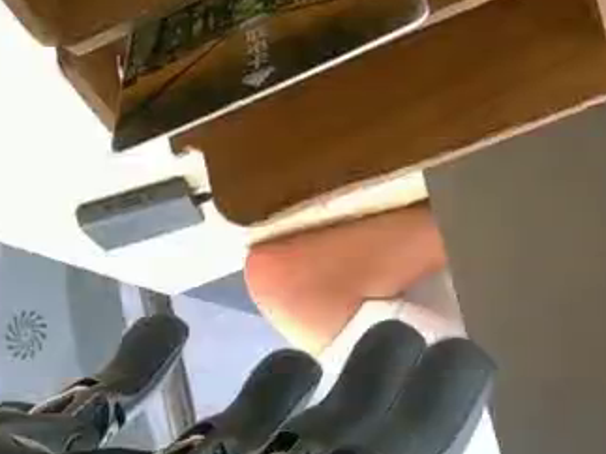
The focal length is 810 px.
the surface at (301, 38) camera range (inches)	5
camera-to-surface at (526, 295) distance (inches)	13
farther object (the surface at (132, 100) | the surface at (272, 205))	surface at (272, 205)
